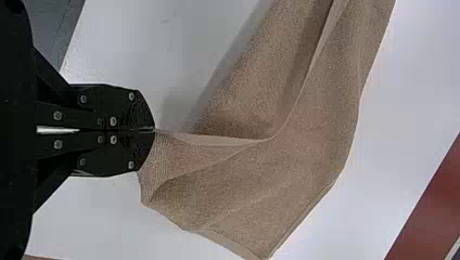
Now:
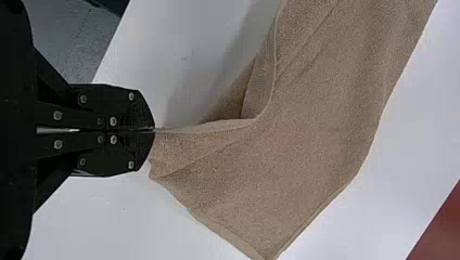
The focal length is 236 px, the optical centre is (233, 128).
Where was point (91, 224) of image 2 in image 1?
[80, 203]
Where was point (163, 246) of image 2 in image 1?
[158, 223]
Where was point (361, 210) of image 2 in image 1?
[358, 178]
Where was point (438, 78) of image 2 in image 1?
[429, 37]
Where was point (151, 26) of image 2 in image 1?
out of view
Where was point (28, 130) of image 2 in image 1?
on the gripper
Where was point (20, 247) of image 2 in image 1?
on the gripper
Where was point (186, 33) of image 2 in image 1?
out of view
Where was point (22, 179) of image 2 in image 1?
on the gripper
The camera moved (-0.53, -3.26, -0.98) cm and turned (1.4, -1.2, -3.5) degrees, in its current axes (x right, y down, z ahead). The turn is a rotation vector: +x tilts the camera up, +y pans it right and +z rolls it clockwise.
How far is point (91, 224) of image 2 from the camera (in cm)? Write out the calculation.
In image 1: (80, 203)
Lens distortion: small
With the camera's turn undone = (80, 203) rotated by (-1.4, 1.2, 3.5) degrees = (81, 199)
Parallax in y = 199 - 224 = -25 px
Pixels from centre = 199 - 128 = 71 px
Depth = (focal length * move down - pixels from centre * move ahead) / parallax = (236 * (-3.26) - 71 * (-0.98)) / (-25) = (-769.36 - (-69.58)) / (-25) = -699.78 / (-25) = 28.0 cm
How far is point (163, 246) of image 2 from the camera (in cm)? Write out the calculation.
In image 1: (158, 223)
Lens distortion: small
With the camera's turn undone = (158, 223) rotated by (-1.4, 1.2, 3.5) degrees = (157, 224)
Parallax in y = 224 - 246 = -22 px
Pixels from centre = 224 - 128 = 96 px
Depth = (focal length * move down - pixels from centre * move ahead) / parallax = (236 * (-3.26) - 96 * (-0.98)) / (-22) = (-769.36 - (-94.08)) / (-22) = -675.28 / (-22) = 30.7 cm
